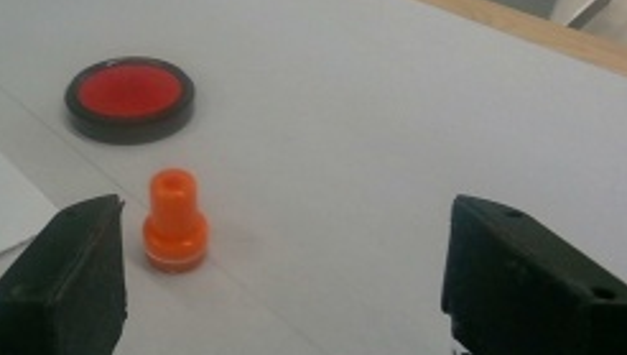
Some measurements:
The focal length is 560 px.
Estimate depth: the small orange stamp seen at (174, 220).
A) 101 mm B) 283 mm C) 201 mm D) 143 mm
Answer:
C
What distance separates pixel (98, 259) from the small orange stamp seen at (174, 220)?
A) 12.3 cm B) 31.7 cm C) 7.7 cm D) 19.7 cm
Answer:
A
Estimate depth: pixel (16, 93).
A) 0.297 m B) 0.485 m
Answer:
A
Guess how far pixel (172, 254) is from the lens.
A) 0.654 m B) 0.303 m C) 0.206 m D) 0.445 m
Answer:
C
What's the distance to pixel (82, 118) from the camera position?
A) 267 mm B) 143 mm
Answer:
A
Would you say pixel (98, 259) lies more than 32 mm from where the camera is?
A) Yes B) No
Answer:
A
